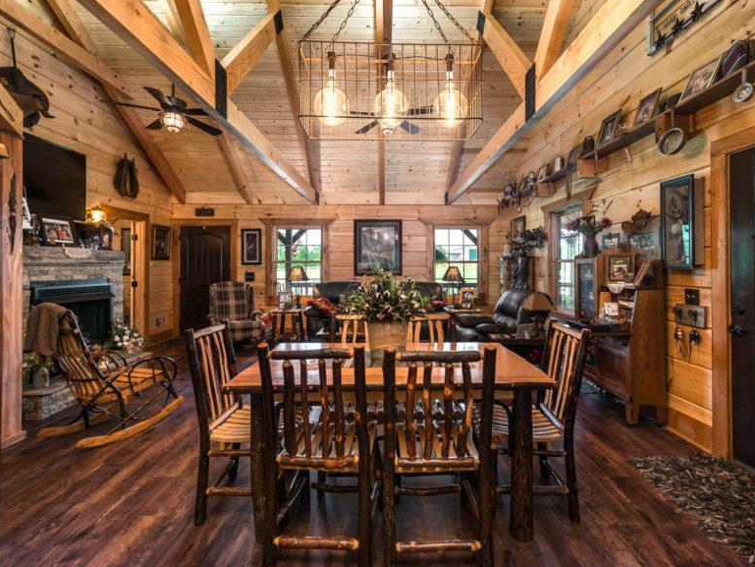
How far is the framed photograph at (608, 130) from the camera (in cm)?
353.9
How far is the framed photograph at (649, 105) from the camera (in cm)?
299.6
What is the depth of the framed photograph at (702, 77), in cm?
244.3
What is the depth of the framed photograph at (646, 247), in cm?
320.3
